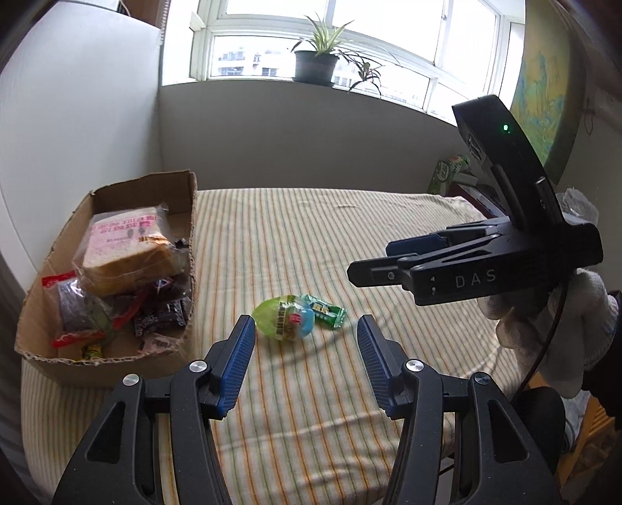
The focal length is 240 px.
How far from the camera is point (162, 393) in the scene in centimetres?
6.2

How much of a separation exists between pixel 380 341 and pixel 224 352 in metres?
0.064

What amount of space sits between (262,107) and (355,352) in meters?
0.714

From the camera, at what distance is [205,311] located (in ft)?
0.644

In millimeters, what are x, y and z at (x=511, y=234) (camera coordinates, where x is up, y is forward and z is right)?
(14, 99, 117)

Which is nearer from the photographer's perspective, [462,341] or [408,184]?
[462,341]

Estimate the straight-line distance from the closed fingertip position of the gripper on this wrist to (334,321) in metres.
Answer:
0.082

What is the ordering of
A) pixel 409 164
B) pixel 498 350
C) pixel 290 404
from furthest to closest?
pixel 409 164
pixel 498 350
pixel 290 404

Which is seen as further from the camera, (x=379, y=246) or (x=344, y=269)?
(x=379, y=246)

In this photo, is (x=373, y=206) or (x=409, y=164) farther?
(x=409, y=164)

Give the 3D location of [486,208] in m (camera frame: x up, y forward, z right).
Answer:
(0.193, 0.727, 0.699)

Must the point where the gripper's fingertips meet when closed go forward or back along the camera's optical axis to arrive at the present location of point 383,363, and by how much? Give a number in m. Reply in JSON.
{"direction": "back", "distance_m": 0.051}

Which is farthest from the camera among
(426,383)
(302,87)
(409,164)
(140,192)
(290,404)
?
(409,164)

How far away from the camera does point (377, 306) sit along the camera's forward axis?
231 millimetres

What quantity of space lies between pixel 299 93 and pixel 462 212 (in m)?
0.576

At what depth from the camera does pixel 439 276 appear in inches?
4.22

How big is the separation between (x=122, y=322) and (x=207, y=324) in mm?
76

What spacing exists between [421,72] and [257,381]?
1952 millimetres

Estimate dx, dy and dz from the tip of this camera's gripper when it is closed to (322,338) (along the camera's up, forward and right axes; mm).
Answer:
(-34, 64, 14)

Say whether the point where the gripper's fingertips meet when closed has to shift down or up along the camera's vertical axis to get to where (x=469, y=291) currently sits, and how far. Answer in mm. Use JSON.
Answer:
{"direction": "up", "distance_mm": 18}

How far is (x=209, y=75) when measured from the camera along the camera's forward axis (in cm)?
99.4

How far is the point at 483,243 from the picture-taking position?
105 millimetres

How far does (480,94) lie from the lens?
130.1cm

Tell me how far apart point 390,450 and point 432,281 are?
127mm

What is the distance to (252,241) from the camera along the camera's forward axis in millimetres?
280

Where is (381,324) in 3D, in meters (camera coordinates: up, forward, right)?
(-0.063, 0.214, 0.071)

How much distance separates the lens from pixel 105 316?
14.2 centimetres
